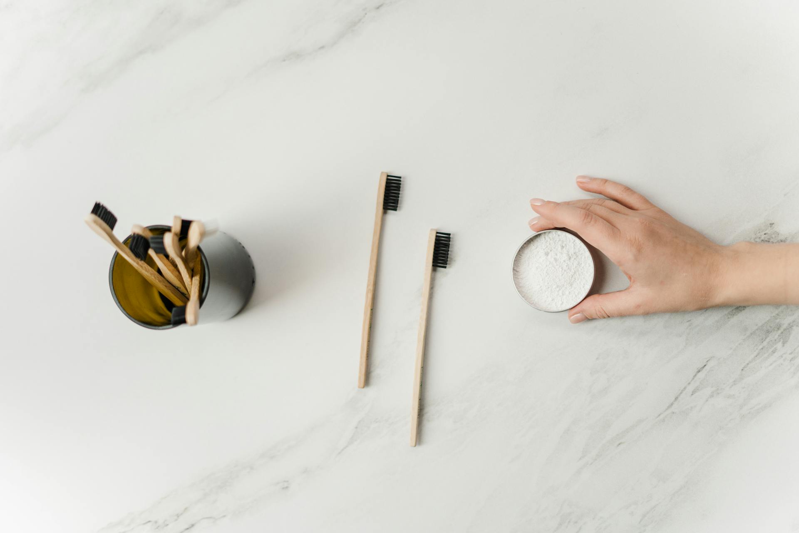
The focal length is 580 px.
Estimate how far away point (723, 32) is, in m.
0.511
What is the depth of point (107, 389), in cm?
51.5
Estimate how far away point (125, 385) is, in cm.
51.5
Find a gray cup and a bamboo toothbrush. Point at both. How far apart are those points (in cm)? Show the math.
Gray cup: at (213, 283), depth ~ 43.5 cm
Bamboo toothbrush: at (430, 261), depth ~ 50.0 cm
Offset across the image ~ 16.8 cm
Depth offset = 50.0 - 43.5 = 6.5 cm
Straight-line distance = sqrt(offset across the image**2 + depth offset**2) = sqrt(16.8**2 + 6.5**2) = 18.0 cm
